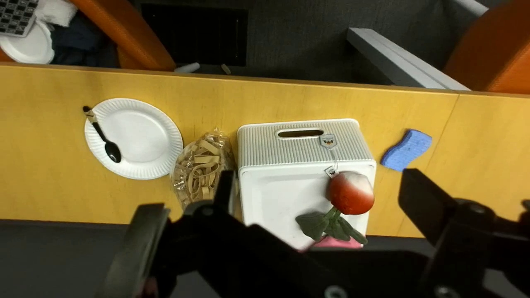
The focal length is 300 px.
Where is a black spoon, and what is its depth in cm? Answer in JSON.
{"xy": [111, 147], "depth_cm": 72.4}
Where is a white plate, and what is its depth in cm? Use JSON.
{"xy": [137, 125], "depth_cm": 70.0}
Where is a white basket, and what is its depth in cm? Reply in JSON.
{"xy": [284, 162], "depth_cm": 58.6}
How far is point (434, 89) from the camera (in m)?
0.69
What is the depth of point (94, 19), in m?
0.68
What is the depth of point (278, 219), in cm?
65.7
